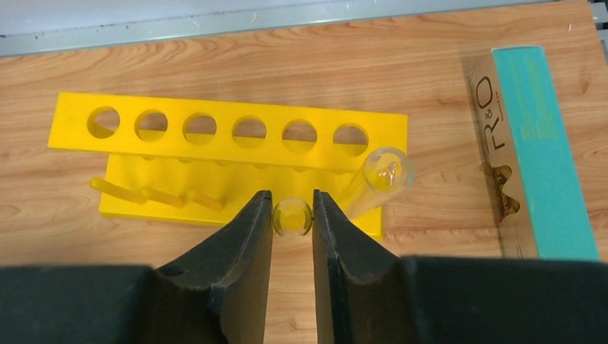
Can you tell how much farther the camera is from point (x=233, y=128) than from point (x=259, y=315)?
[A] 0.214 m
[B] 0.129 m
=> [B] 0.129 m
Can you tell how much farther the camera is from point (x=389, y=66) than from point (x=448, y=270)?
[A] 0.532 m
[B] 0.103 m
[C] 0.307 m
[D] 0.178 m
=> [C] 0.307 m
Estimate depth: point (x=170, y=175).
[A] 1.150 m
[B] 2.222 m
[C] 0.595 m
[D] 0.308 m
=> [D] 0.308 m
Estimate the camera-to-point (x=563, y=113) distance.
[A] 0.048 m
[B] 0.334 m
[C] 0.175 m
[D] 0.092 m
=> [B] 0.334 m
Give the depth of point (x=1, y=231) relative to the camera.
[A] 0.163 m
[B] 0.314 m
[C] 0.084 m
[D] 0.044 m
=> [B] 0.314 m
